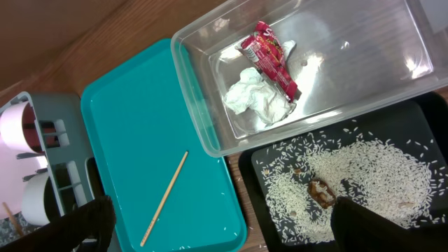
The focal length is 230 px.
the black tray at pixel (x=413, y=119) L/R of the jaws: right
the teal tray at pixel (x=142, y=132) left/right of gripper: left
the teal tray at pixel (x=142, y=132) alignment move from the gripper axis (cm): left 16.9, then down 14.1
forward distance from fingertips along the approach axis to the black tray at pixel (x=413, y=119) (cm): 20.5
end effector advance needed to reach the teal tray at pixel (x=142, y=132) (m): 0.353
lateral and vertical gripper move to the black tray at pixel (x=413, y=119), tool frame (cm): right 25.3, then down 4.6
